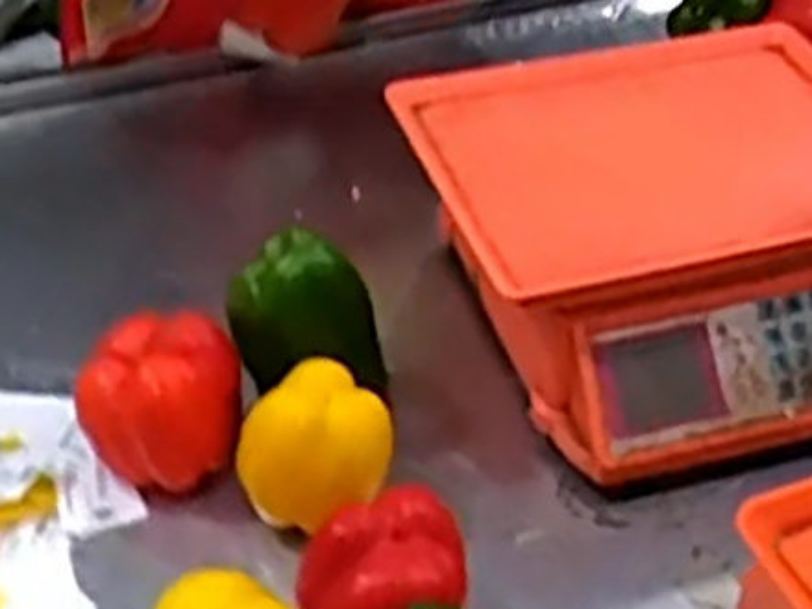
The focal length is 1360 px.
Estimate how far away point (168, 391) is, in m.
0.745
